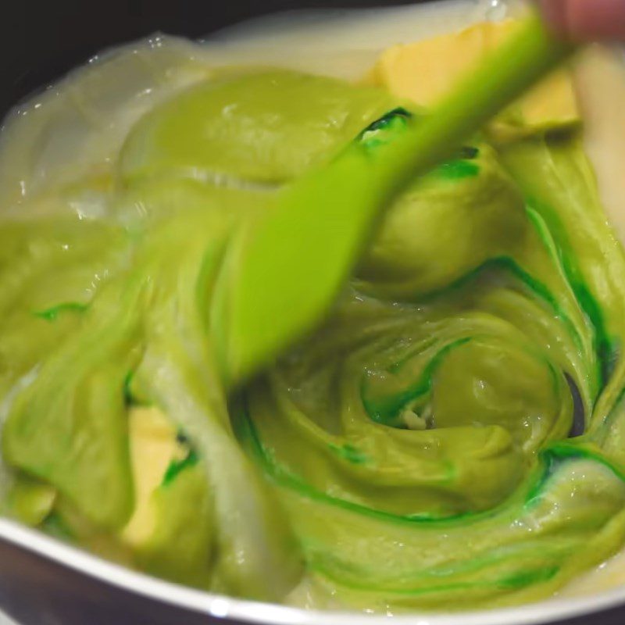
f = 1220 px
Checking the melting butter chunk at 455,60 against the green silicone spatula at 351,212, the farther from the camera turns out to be the melting butter chunk.
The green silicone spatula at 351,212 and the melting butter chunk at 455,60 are 11.2 cm apart.
